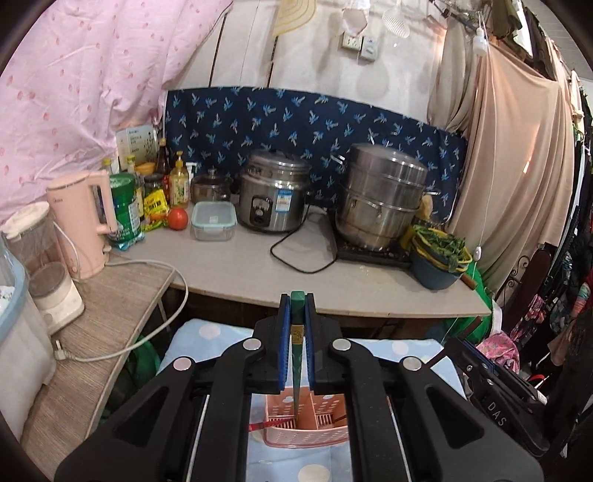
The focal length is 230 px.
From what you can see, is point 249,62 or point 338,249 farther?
point 249,62

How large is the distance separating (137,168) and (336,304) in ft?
2.897

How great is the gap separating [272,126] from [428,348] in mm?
964

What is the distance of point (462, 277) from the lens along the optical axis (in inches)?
29.67

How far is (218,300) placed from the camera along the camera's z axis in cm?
61.4

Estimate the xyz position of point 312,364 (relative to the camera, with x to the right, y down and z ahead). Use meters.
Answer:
(0.005, 0.044, 0.072)

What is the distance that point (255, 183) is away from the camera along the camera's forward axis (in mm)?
707

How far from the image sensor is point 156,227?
689mm

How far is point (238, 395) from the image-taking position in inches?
2.08

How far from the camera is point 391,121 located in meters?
0.835

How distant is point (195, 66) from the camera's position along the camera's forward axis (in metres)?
0.784

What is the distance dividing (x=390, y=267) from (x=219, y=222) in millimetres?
593

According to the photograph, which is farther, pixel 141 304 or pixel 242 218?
pixel 242 218

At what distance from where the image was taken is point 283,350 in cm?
7.8

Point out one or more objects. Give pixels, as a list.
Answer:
- green chopstick (296, 356)
- pink holder (296, 438)

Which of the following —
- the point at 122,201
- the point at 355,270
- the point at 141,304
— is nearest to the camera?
the point at 141,304

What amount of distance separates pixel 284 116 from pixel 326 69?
1.094 feet

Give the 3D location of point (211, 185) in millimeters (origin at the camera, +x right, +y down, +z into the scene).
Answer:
(-343, -218, 845)
